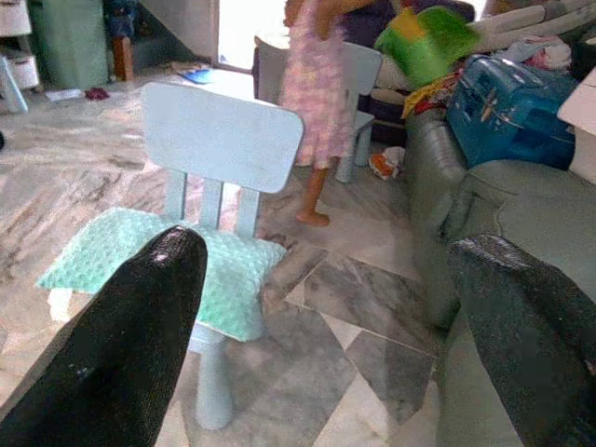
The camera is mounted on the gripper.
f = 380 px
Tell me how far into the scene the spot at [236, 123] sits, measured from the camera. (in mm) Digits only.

792

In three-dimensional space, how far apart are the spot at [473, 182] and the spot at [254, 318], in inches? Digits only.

24.7

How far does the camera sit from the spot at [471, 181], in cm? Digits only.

94.8

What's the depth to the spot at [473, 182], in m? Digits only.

0.938

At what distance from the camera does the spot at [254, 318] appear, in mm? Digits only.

716

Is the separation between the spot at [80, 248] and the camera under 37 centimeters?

no

